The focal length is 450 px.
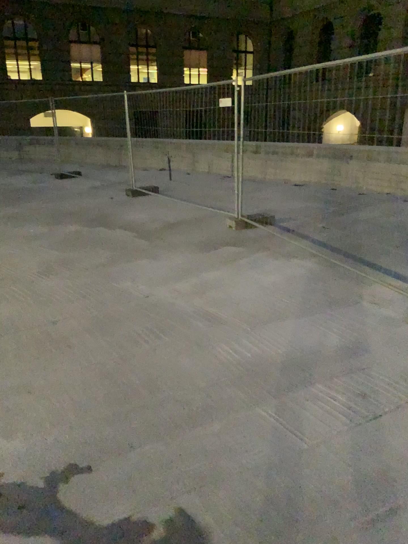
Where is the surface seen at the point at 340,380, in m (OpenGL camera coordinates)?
(0.82, -0.68, -2.69)

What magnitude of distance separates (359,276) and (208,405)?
2.58 m

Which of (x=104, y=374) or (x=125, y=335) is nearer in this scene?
(x=104, y=374)

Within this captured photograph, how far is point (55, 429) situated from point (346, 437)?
1.45m

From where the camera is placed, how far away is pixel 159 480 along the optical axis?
1.95m

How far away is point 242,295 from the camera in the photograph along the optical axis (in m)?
4.02

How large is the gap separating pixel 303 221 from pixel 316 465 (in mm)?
3232

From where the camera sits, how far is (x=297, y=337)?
3238 mm

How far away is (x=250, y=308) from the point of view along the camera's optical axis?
12.3 feet

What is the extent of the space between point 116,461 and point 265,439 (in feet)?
2.33

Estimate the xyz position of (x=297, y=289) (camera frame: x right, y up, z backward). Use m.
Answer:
(0.87, -0.21, -4.15)

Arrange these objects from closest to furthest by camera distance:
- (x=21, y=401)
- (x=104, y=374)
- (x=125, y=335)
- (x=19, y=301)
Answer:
(x=21, y=401) < (x=104, y=374) < (x=125, y=335) < (x=19, y=301)

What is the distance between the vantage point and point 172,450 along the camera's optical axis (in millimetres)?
2131

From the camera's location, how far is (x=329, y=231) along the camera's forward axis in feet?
15.1

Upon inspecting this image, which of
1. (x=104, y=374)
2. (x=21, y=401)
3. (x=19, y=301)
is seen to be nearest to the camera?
(x=21, y=401)

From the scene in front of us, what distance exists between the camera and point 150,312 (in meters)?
3.68

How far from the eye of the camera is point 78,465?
6.68 ft

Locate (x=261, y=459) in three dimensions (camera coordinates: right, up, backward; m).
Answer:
(0.27, -0.89, -2.07)

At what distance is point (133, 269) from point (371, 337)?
8.14 ft

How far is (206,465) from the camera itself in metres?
2.04

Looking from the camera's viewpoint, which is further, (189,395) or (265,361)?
(265,361)

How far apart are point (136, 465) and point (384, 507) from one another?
1.06m
